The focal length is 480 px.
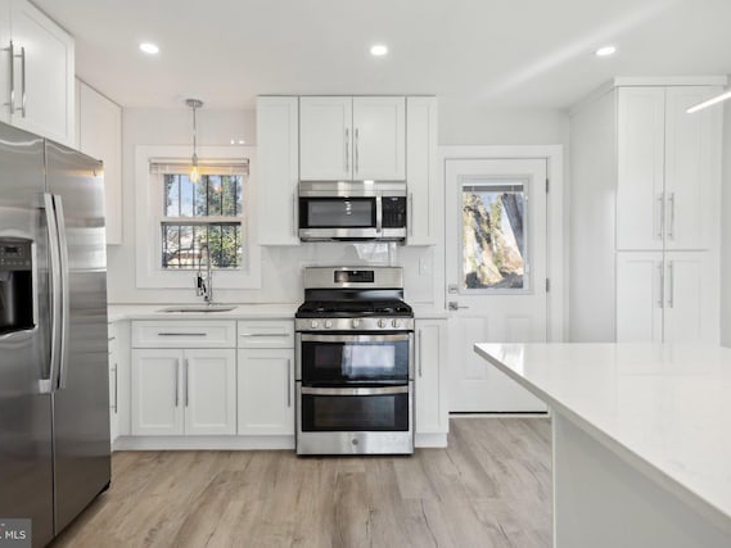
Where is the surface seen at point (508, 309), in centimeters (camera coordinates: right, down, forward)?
(113, 29, 385)

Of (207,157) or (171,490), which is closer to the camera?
(171,490)

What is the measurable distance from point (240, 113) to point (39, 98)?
171 cm

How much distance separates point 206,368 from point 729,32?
3540 millimetres

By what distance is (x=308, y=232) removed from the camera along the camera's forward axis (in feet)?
10.9

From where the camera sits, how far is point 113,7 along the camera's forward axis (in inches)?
87.1

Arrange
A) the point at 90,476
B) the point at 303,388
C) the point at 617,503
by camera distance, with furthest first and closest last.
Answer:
the point at 303,388
the point at 90,476
the point at 617,503

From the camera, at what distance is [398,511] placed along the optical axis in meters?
2.37

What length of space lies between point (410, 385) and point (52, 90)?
2536mm

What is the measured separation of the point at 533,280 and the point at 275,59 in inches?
98.2

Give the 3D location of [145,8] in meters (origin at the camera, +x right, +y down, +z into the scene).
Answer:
(-1.03, -1.24, 2.22)

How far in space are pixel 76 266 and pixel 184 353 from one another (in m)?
1.13

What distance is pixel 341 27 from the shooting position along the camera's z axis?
96.1 inches

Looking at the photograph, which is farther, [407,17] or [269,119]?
[269,119]

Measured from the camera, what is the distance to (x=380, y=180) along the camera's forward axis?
11.0ft

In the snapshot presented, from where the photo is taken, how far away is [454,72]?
3.05m

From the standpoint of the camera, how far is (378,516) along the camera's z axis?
7.61ft

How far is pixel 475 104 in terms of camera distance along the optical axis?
3.69 meters

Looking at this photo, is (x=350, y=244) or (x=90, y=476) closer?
(x=90, y=476)

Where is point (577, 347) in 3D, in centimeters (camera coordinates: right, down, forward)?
(76, 26, 175)

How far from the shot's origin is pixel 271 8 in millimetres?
2241

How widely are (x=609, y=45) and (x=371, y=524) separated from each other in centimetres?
280

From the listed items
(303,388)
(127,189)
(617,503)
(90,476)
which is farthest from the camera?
(127,189)
